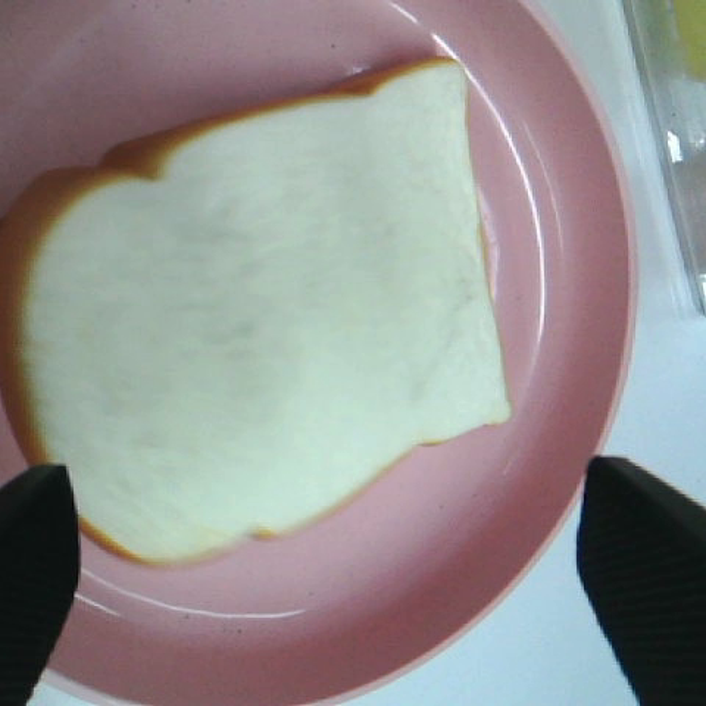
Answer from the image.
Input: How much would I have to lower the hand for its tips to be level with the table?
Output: ~94 millimetres
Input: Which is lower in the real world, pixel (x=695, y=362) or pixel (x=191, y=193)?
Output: Pixel (x=695, y=362)
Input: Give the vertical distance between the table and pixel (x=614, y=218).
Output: ~32 millimetres
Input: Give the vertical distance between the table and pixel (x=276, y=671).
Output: ~21 millimetres
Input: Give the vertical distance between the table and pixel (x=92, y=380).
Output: ~27 millimetres
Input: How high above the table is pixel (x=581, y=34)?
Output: ~0 millimetres
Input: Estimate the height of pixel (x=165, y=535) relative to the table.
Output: ~30 millimetres
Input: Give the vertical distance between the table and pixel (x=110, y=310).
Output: ~27 millimetres
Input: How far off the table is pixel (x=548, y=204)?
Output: ~17 millimetres
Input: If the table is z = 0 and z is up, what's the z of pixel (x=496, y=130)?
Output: ~17 millimetres
